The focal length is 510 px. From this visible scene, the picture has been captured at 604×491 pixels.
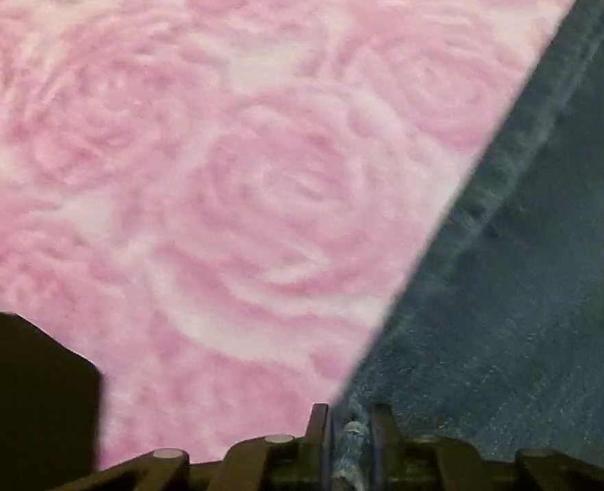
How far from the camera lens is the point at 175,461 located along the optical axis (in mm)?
92

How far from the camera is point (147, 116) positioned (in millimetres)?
240

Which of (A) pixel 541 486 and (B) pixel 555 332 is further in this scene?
(B) pixel 555 332

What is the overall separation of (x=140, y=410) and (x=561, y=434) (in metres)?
0.162

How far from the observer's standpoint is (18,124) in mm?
251

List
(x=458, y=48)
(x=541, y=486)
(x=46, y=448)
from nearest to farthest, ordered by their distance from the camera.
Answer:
1. (x=541, y=486)
2. (x=46, y=448)
3. (x=458, y=48)

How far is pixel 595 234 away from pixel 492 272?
51 millimetres

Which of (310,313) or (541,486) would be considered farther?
(310,313)

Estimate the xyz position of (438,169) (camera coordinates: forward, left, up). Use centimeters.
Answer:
(21.5, -5.9, 3.4)

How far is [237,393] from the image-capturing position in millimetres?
188

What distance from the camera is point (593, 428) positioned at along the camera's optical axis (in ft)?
0.510

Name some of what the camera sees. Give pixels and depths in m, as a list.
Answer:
- pink rose-patterned blanket (225, 144): 0.229 m

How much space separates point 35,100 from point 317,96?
162 millimetres

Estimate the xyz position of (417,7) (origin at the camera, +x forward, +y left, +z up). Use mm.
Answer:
(252, -59, 132)

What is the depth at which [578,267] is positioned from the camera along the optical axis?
18.1cm

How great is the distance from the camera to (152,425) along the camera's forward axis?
18.7 cm

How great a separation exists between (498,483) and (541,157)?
0.164m

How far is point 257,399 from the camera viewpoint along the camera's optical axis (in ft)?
0.611
